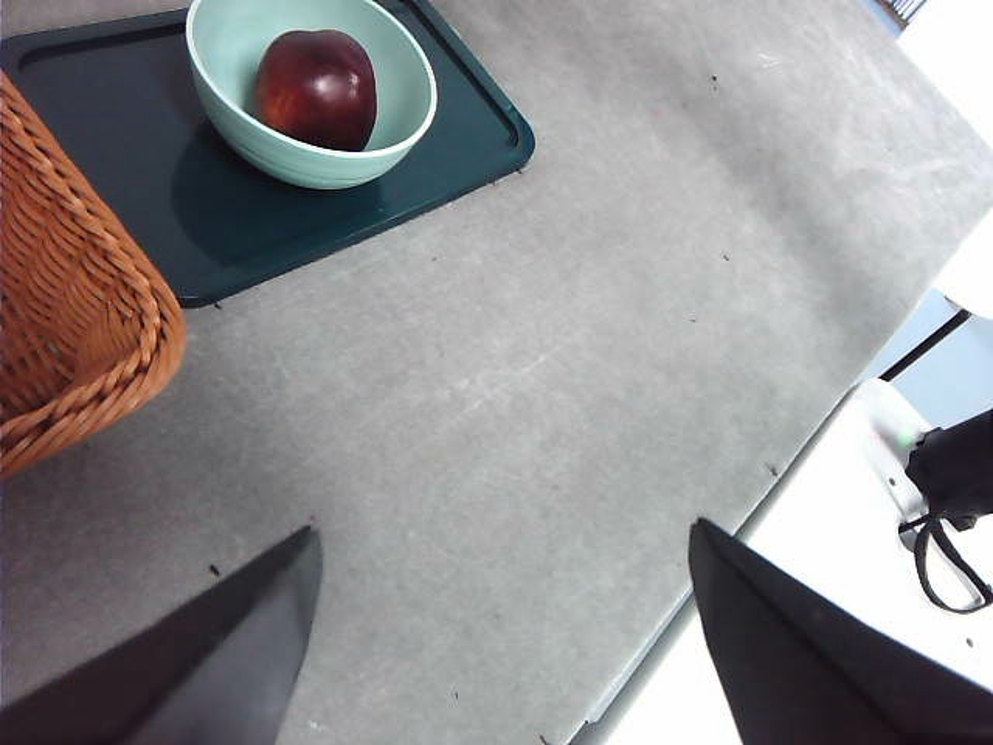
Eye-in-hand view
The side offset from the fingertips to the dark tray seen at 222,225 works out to 14.3 centimeters to the left.
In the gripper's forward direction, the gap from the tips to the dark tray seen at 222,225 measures 24.9 centimeters.
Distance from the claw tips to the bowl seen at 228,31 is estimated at 34.0 centimeters.
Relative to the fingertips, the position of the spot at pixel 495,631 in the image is lower.
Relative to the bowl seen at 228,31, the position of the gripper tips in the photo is lower.
